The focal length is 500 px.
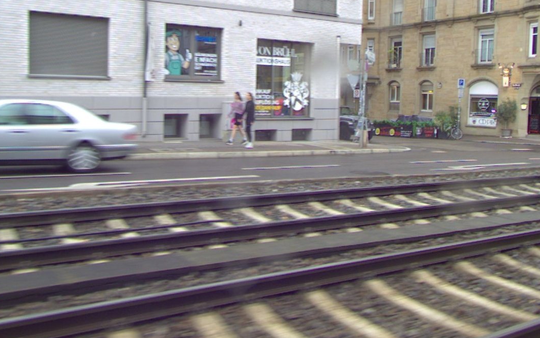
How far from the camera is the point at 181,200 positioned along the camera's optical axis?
7064mm

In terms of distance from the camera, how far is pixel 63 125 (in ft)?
31.3

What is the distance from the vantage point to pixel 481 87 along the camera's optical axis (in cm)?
3311

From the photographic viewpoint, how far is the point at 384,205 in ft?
23.9

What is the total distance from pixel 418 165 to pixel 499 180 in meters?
2.25

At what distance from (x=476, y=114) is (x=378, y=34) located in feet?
32.9

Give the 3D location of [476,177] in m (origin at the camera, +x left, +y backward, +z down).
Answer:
(-4.27, -10.97, 0.15)

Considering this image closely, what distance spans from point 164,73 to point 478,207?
442 inches

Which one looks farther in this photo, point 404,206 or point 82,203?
point 404,206

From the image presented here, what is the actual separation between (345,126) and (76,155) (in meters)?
18.3

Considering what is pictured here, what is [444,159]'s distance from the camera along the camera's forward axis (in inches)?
590

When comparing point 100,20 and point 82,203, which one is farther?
point 100,20

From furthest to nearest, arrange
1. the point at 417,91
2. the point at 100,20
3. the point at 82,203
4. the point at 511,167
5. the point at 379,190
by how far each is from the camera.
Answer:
the point at 417,91, the point at 100,20, the point at 511,167, the point at 379,190, the point at 82,203

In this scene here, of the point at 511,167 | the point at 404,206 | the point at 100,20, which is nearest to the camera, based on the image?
the point at 404,206

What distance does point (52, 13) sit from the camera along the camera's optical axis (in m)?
14.0

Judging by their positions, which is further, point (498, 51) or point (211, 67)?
point (498, 51)

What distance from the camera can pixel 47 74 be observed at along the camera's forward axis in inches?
553

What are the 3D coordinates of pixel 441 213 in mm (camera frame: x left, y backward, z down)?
(-2463, -7646, 605)

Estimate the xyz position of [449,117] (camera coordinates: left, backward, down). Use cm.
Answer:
(-1079, -3142, -307)

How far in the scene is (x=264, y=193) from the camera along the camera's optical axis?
7832 millimetres

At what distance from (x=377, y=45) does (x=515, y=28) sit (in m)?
10.7

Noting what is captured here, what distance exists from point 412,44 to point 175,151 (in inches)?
1083

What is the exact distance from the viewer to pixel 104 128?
998 centimetres
